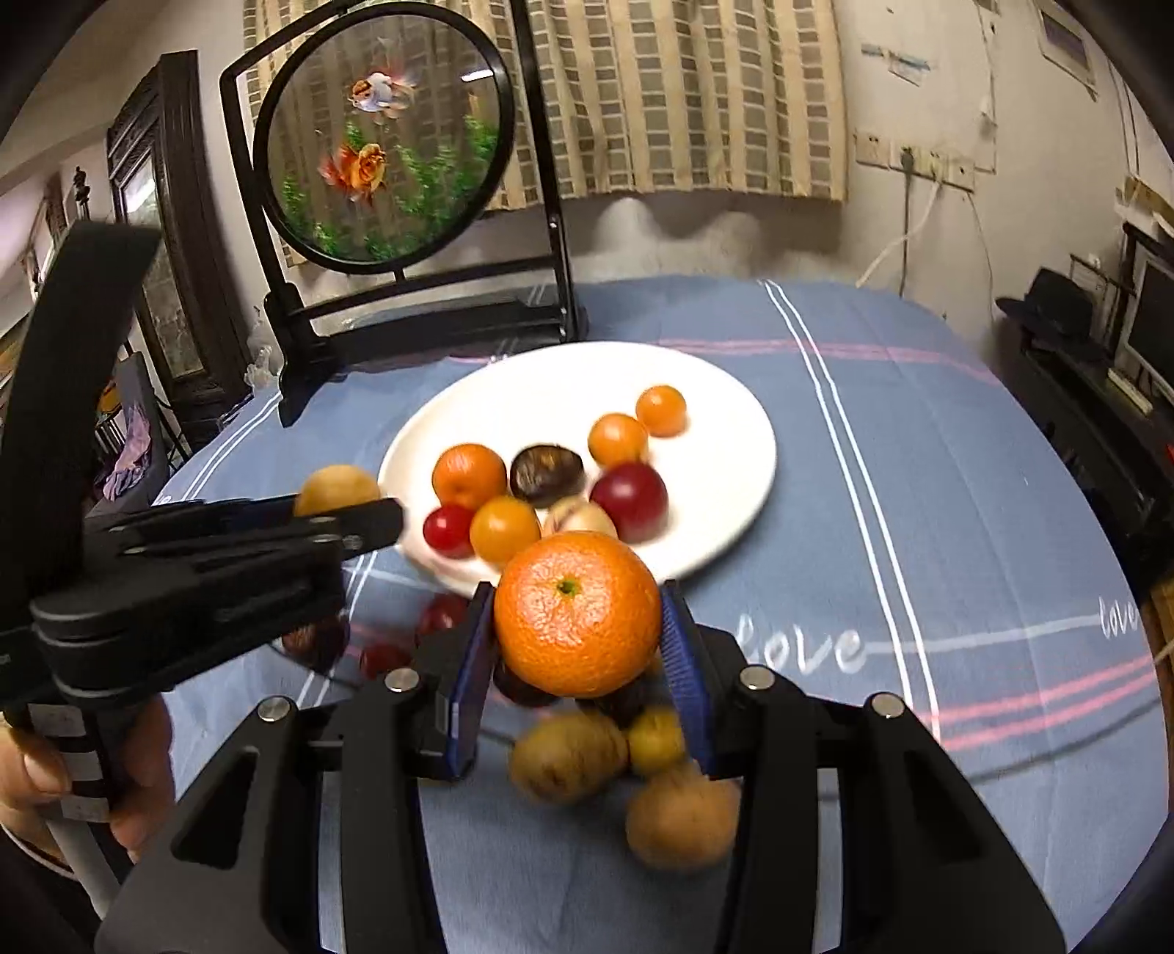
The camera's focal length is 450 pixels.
<question>Which of the orange at (x=577, y=604) and the yellow-orange round fruit at (x=340, y=485) is the camera farther from?</question>
<answer>The yellow-orange round fruit</answer>
<question>Can you estimate how far the yellow-orange round fruit at (x=340, y=485) is from the orange at (x=577, y=604)?</question>
<answer>115 millimetres</answer>
<question>the orange at (x=577, y=604) broader than 50 millimetres
True or false?</question>
<answer>False</answer>
<question>distance camera the plate</question>
<answer>362 millimetres</answer>
